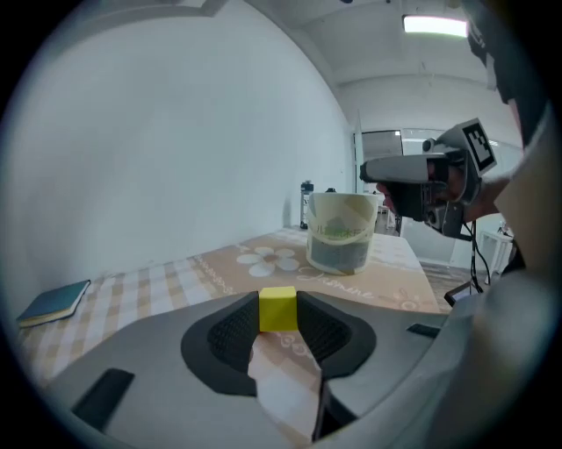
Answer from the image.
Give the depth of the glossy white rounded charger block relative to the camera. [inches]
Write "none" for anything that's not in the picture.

none

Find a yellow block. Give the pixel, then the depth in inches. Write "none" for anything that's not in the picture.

(277, 310), 3.9 in

